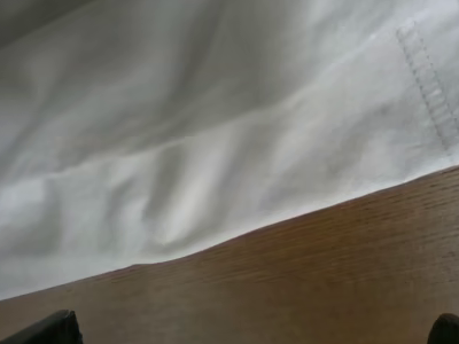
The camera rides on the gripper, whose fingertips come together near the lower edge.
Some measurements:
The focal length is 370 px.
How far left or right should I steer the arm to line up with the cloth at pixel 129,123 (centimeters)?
Left by 5.7cm

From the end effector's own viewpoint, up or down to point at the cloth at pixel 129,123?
Up

